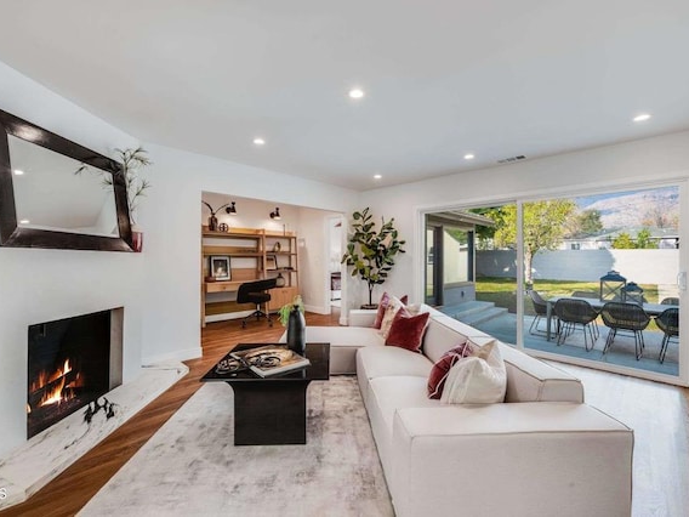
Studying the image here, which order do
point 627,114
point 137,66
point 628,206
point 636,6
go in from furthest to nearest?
point 628,206
point 627,114
point 137,66
point 636,6

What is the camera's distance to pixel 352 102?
2672 mm

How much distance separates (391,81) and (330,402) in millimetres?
2637

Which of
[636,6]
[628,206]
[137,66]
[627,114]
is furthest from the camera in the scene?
[628,206]

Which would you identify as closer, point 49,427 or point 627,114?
point 49,427

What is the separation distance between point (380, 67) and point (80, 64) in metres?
2.05

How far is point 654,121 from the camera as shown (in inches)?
120

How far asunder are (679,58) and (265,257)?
6.27m

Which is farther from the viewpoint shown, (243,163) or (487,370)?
(243,163)

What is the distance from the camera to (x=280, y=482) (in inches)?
70.9

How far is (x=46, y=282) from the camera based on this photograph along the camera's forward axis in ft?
7.50

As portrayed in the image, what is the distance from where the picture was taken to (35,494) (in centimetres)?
173

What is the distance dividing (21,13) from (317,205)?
406 centimetres

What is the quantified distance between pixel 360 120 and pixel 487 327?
368 centimetres

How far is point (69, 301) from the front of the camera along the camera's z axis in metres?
2.47

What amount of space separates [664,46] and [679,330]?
293 cm

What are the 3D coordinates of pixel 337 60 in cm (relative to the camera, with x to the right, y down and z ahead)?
(-5, -131, 209)

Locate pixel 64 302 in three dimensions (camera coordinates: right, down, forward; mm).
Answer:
(-2144, 339, 2422)

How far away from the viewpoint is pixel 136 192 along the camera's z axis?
11.5 ft

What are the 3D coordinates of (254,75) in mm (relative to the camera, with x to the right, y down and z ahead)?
(-651, -1314, 2280)

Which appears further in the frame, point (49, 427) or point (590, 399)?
point (590, 399)

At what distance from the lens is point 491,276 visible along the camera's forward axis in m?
4.71

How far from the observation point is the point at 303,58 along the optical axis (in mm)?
2079
